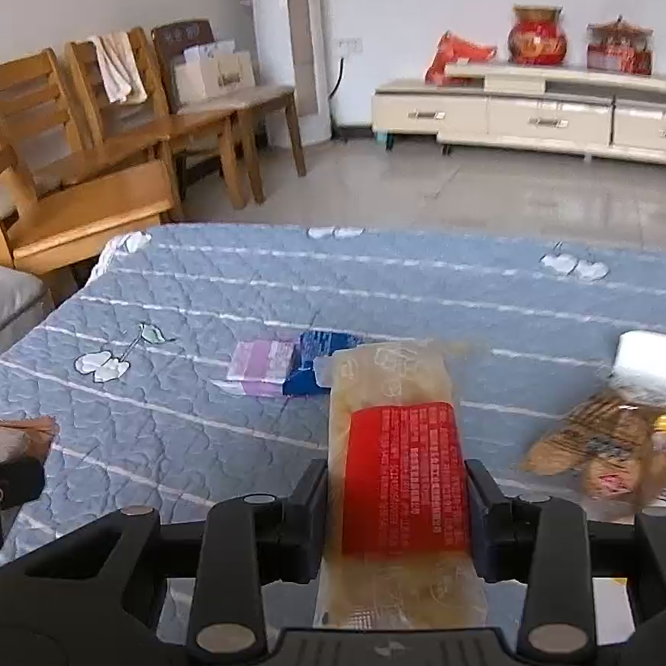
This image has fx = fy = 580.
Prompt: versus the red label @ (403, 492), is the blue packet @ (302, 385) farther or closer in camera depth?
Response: farther

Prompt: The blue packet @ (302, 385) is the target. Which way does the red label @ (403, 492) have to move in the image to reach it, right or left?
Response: left

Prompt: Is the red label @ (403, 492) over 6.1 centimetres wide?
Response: no

